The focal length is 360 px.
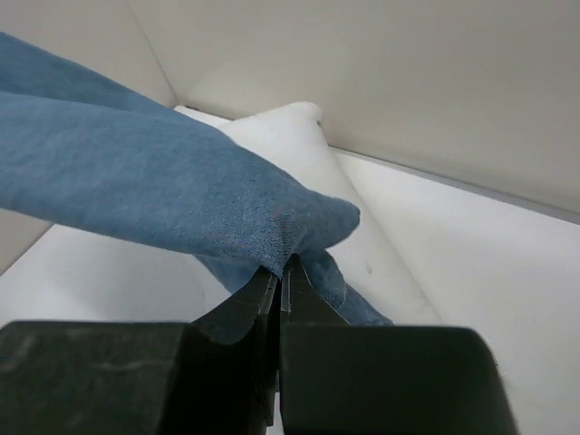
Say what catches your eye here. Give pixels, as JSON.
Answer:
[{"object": "pillowcase", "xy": [163, 190]}]

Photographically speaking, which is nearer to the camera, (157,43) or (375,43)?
(375,43)

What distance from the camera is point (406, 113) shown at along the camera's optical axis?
645mm

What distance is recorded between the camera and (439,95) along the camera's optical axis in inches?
22.93

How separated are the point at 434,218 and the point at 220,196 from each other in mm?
590

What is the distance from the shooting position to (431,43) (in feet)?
1.707

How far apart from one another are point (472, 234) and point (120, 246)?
2.261ft

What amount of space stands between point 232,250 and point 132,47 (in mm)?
902

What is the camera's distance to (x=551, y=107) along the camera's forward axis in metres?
0.508

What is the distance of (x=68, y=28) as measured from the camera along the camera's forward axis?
2.319 feet

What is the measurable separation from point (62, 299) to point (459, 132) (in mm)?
806

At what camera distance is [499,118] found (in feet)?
1.841

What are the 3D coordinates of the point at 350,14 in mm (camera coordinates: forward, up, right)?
(549, 311, 81)

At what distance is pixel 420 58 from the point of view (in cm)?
54.8

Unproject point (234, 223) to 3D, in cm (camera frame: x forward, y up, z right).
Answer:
(13.4, -0.3, -2.4)

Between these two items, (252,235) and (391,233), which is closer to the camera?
(252,235)

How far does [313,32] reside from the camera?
0.607 metres

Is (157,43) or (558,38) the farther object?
(157,43)
